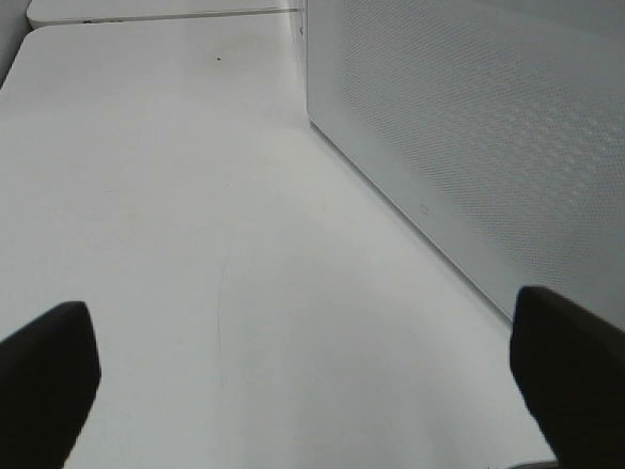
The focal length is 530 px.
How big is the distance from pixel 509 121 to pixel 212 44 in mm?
445

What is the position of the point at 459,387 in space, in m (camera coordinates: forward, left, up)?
(0.371, -0.102, -0.105)

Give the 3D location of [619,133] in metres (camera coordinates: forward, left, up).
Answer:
(0.256, -0.147, 0.049)

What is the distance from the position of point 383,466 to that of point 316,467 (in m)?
0.042

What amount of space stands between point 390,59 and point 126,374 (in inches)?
11.67

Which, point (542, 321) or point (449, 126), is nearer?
point (542, 321)

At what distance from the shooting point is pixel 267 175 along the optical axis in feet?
1.650

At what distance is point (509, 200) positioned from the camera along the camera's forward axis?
1.121ft

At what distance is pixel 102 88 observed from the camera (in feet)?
1.943

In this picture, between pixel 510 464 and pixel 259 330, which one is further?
pixel 259 330

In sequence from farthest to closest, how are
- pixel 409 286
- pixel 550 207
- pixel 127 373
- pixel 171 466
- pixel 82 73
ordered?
pixel 82 73 > pixel 409 286 > pixel 127 373 > pixel 171 466 > pixel 550 207

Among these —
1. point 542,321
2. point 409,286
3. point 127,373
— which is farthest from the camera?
point 409,286

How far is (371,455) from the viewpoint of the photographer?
1.127ft

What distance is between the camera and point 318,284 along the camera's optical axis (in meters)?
0.425

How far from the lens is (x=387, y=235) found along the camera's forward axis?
45.5cm

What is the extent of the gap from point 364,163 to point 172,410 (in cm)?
26.5

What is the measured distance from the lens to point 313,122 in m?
0.539

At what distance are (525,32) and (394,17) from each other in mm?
110

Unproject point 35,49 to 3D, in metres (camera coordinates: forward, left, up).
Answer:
(0.642, 0.340, 0.227)

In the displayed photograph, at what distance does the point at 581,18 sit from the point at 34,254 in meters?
0.427

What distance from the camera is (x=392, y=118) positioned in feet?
1.360

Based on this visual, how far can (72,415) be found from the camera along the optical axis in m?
0.110

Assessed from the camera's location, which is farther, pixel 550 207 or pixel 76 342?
pixel 550 207
